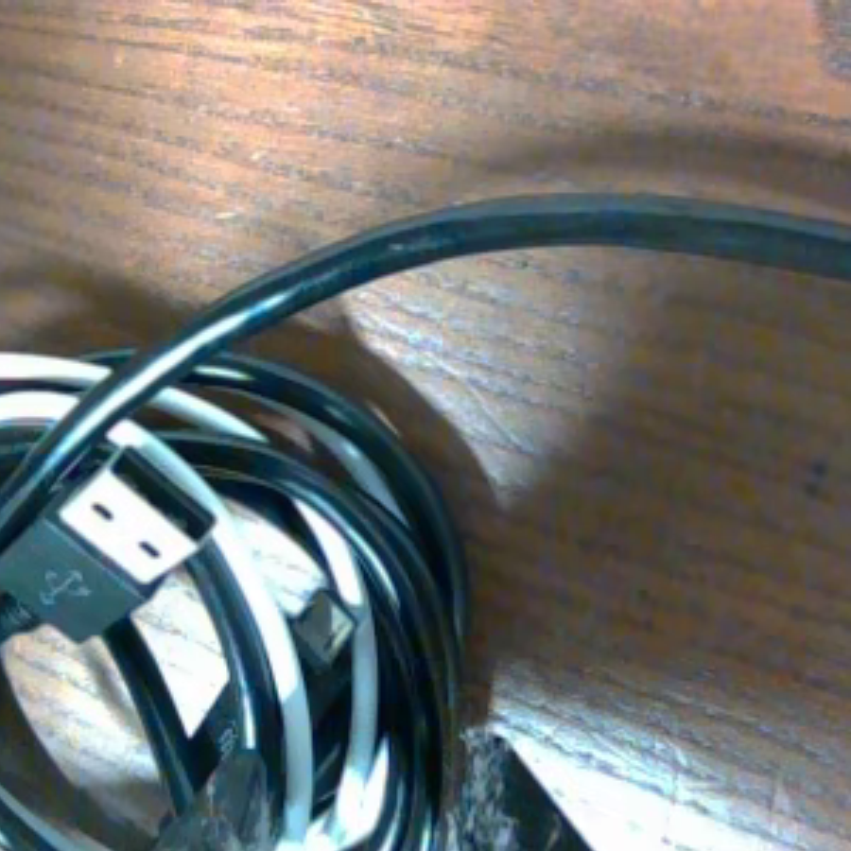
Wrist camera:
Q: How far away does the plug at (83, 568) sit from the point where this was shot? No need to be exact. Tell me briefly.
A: About 10 cm.
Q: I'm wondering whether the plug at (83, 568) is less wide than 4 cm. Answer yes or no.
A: yes
